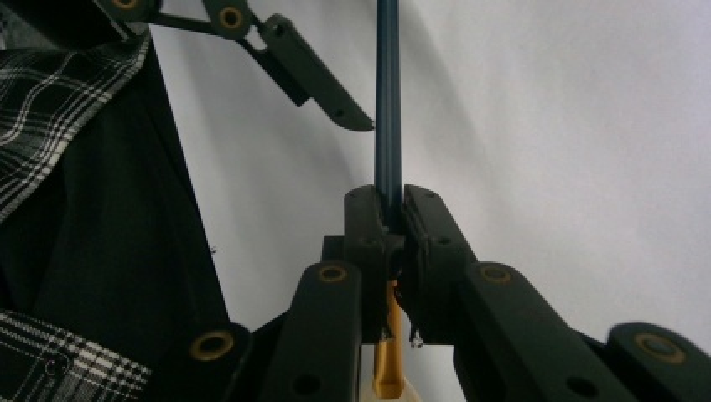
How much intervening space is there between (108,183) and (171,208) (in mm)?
38

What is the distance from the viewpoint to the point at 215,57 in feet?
0.627

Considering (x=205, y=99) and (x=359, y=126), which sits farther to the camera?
(x=205, y=99)

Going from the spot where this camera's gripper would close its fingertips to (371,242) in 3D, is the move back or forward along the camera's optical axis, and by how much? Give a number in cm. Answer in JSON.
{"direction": "back", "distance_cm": 3.3}

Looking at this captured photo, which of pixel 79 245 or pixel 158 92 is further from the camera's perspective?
pixel 158 92

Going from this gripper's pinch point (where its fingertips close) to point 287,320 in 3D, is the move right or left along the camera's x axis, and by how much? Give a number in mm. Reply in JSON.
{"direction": "left", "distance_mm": 20}

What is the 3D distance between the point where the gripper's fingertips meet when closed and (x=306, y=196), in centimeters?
7.3

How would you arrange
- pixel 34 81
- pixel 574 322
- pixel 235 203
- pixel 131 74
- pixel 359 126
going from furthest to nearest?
pixel 131 74, pixel 34 81, pixel 235 203, pixel 574 322, pixel 359 126

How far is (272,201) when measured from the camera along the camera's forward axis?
7.06 inches

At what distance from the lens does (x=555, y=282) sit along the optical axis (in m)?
0.153

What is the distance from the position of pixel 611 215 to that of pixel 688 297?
4.2 cm

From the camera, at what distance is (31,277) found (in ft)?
0.642

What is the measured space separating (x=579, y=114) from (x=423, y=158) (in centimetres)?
7.0

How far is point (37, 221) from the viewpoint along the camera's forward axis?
0.660 ft

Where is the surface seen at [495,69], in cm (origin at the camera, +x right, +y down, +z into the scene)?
(6.5, -6.0, 16.7)

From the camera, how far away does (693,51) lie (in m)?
0.153

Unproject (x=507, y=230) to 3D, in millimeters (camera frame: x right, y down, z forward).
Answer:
(67, 13, 159)

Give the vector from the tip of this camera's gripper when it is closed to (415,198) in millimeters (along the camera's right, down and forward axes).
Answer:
(7, -7, -16)

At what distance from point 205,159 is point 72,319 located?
109 millimetres

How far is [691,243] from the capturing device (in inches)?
5.75

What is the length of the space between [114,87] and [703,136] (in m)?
0.326

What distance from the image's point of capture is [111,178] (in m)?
0.216

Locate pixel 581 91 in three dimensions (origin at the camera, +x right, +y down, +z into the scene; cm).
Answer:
(9.9, -4.8, 15.9)

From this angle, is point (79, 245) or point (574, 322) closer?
point (574, 322)

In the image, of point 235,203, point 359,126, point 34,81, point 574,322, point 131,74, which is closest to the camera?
point 359,126

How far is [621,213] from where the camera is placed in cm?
15.2

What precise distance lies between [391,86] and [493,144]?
86 mm
